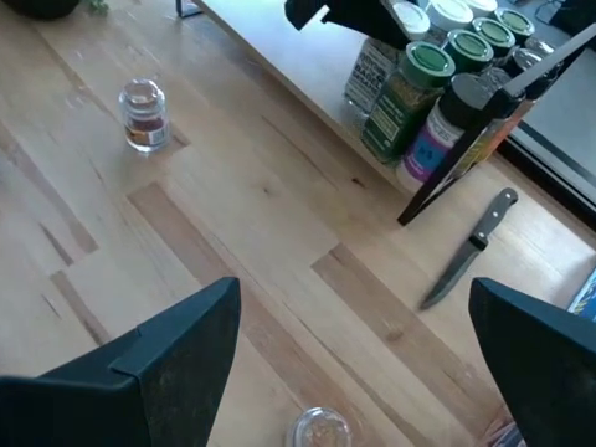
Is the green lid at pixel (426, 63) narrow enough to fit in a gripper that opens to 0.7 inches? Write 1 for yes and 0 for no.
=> 0
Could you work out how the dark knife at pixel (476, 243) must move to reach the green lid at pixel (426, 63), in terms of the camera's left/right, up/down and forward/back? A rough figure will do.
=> 3 inches to the left, 6 inches up and 4 inches back.
